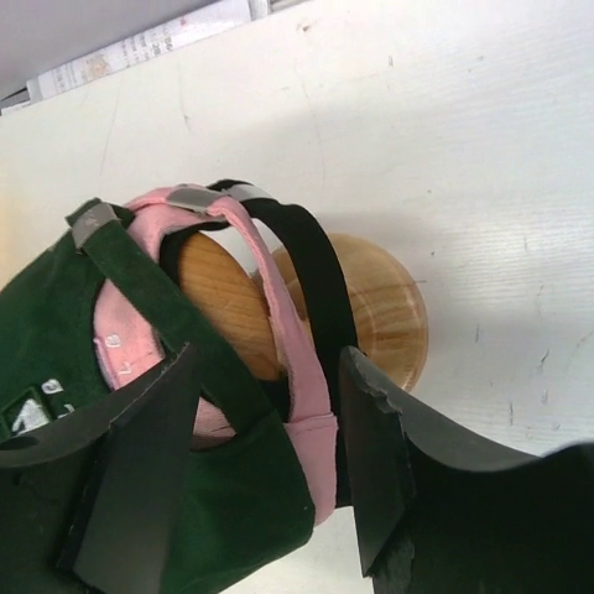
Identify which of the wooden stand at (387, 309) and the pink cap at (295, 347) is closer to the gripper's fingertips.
the pink cap
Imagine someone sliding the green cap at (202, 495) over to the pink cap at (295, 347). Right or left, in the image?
right
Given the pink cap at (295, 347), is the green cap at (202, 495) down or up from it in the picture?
down
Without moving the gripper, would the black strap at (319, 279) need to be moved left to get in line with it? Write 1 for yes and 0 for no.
1
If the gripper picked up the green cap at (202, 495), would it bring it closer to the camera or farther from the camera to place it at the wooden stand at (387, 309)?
farther
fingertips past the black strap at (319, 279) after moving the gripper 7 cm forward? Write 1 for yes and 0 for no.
1
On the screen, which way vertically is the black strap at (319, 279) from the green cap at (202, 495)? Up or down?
up
